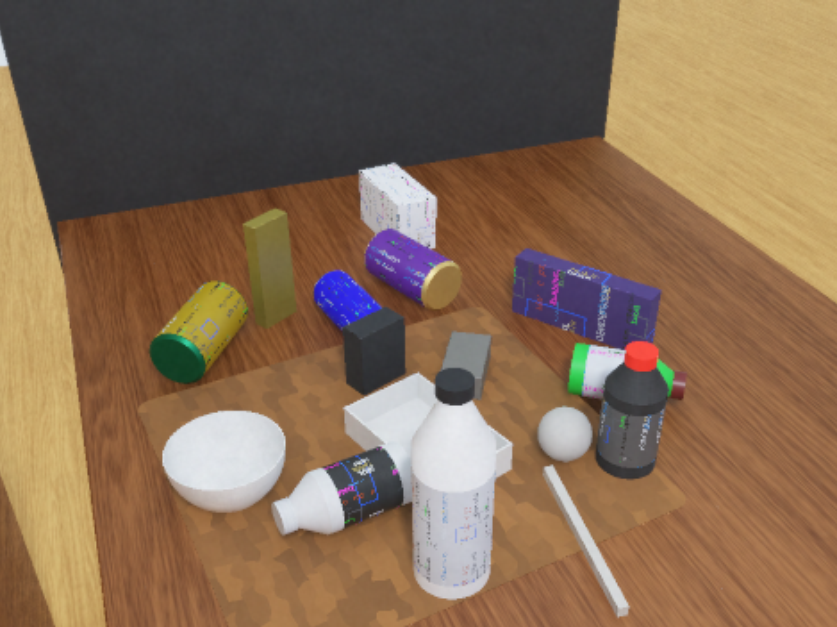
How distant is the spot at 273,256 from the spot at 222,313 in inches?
4

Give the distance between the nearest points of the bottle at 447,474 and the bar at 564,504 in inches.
3

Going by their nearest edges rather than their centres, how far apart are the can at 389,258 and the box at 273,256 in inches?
4

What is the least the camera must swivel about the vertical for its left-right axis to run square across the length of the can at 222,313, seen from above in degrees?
15

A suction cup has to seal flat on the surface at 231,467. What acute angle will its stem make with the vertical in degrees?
1

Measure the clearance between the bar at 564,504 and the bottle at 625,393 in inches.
2

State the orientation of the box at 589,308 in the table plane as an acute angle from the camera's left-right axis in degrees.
35

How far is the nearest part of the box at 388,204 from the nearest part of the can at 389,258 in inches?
1

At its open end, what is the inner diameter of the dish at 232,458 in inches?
4

